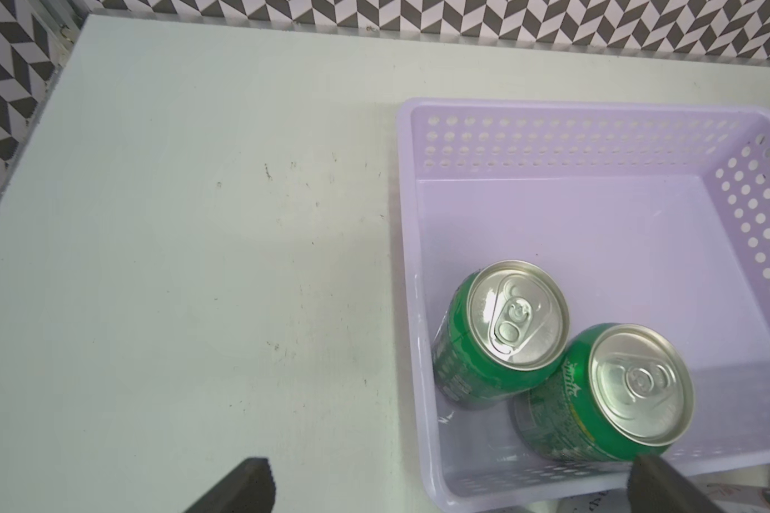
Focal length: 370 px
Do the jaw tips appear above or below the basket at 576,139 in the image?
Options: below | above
below
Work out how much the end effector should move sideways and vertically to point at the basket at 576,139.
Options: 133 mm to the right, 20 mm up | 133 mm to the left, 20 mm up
133 mm to the right, 20 mm up
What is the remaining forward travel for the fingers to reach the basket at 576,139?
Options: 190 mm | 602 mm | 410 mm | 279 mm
279 mm
